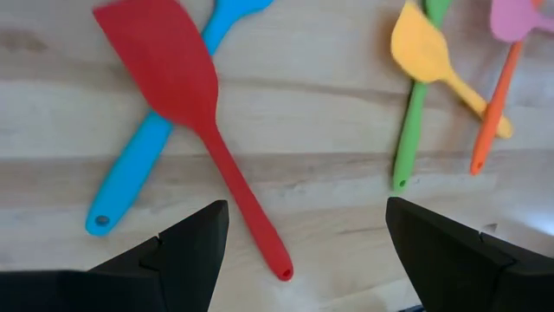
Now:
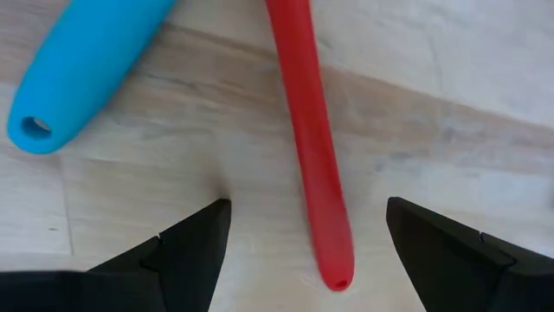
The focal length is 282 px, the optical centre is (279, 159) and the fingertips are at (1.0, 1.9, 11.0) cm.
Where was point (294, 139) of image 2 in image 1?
[229, 191]
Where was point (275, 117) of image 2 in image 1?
[215, 184]
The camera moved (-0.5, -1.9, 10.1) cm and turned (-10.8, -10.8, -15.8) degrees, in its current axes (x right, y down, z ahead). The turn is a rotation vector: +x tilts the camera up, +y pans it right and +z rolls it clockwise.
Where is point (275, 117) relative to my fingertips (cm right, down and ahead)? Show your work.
In image 1: (215, 184)
Lens distortion: small
Corrected for the turn = (215, 184) rotated by (10.8, 10.8, 15.8) degrees = (271, 120)
Disparity in x = 271 - 275 = -4 px, too small to triangulate
Estimated depth ≈ 9.8 cm
Right of the camera = (x - centre x) · depth / focal length = (275 - 279) · 9.8 / 282 = -0.1 cm
Down from the camera = (y - centre y) · depth / focal length = (117 - 159) · 9.8 / 282 = -1.5 cm
From the fingertips = (right, down, depth) - fingertips = (-0.1, -1.5, 9.8) - (1.0, 1.9, 11.0) = (-1.1, -3.4, -1.2) cm
If I closed now, would that point be between the fingertips? no
